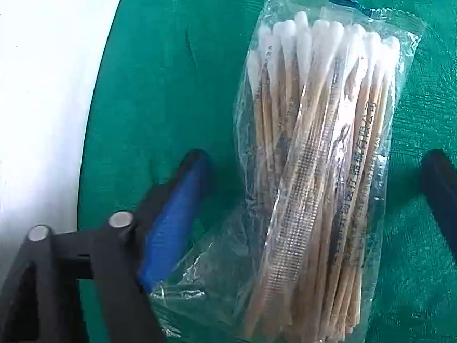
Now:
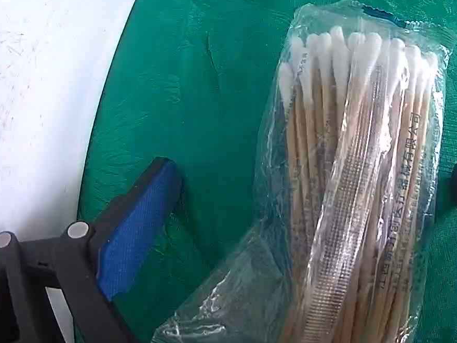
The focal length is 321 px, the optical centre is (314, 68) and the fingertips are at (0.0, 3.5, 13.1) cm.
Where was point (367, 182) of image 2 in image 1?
[321, 169]
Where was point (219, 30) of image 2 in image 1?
[198, 23]
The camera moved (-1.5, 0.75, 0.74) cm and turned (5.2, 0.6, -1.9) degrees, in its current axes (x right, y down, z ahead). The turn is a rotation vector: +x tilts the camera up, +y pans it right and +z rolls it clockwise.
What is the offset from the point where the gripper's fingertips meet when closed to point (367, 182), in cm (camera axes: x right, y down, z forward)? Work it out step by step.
Match in image 1: (321, 169)
Lens distortion: small
With the camera's turn undone = (321, 169) rotated by (-5.2, -0.6, 1.9) degrees = (314, 202)
Disparity in x = 314 - 367 = -53 px
Pixels from centre = 314 - 314 = 0 px
Depth = (focal length × move right - pixels from centre × move ahead) / disparity = (321 × (-1.5) - 0 × 0.74) / (-53) = (-481.5 - 0) / (-53) = -481.5 / (-53) = 9.1 cm
Right of the camera ≈ 1.6 cm
Down from the camera ≈ 3.4 cm
Offset = (right, down, depth) - fingertips = (1.6, 3.4, 9.1) - (0.0, 3.5, 13.1) = (1.6, -0.1, -4.0) cm
If I closed now, would that point be between the fingertips? maybe
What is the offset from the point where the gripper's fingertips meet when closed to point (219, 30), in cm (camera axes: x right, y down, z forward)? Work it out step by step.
Match in image 1: (198, 23)
Lens distortion: too large to triangulate
Estimated depth ≈ 15.0 cm
Right of the camera ≈ -4.6 cm
Down from the camera ≈ -1.8 cm
Offset = (right, down, depth) - fingertips = (-4.6, -1.8, 15.0) - (0.0, 3.5, 13.1) = (-4.6, -5.3, 1.9) cm
If I closed now, would that point be between the fingertips? no
